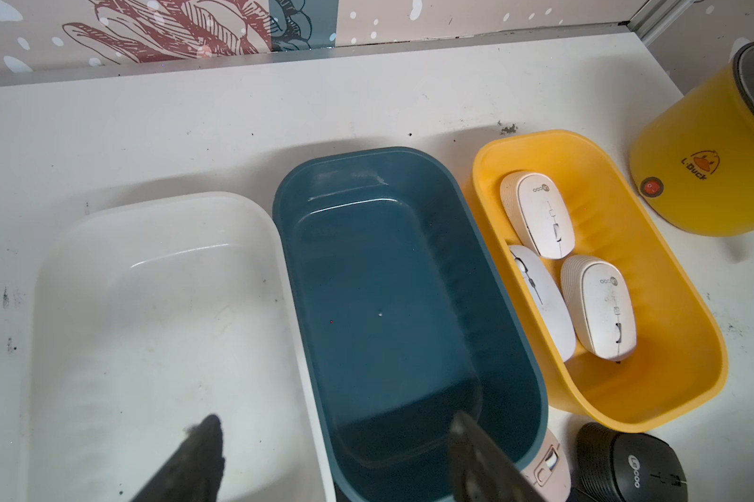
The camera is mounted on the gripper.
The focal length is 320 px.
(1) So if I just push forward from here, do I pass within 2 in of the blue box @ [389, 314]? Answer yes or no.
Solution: No.
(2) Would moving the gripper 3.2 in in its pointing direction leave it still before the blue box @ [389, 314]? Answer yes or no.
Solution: Yes.
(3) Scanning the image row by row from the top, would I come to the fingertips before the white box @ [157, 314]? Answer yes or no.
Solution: No.
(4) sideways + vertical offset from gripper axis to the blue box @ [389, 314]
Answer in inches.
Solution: right by 2.0 / down by 3.8
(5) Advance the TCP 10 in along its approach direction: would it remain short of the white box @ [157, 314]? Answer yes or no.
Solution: No.
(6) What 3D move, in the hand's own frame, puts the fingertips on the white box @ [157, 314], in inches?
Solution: left by 5.8 / down by 3.1 / forward by 6.0
